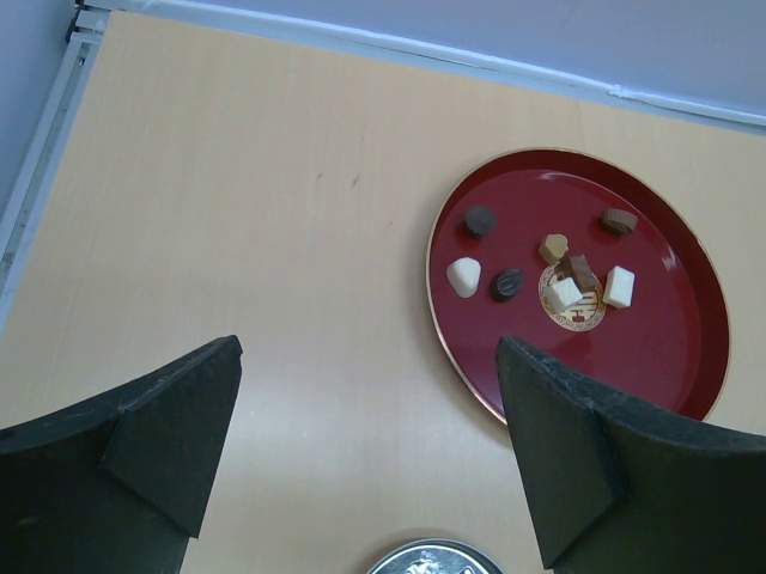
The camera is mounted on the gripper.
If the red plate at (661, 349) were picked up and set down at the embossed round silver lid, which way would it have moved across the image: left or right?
left
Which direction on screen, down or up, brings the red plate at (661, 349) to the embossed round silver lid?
down
